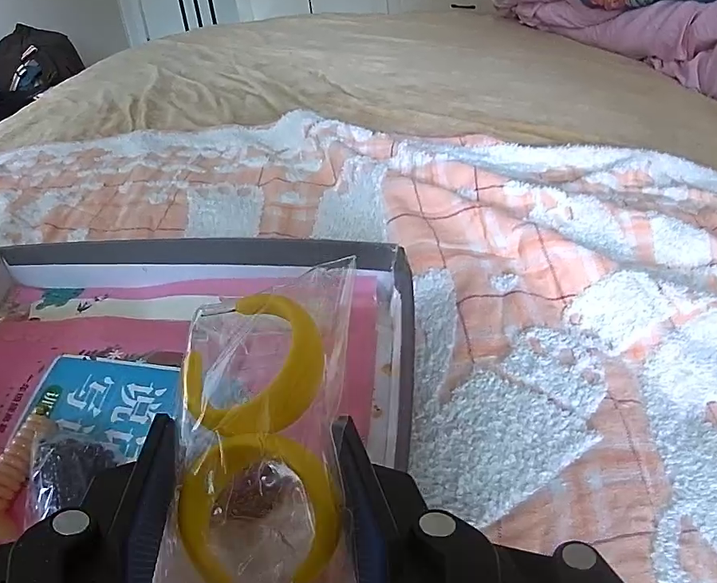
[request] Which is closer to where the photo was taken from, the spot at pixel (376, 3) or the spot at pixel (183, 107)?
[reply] spot at pixel (183, 107)
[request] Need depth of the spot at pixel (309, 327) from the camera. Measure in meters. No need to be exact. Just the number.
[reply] 0.11
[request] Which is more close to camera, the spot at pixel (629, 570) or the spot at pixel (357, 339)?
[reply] spot at pixel (629, 570)
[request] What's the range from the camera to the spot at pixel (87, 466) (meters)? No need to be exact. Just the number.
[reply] 0.18
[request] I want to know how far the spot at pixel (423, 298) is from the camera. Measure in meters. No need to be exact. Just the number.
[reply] 0.30
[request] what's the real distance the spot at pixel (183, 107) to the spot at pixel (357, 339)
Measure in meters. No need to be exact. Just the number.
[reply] 0.56
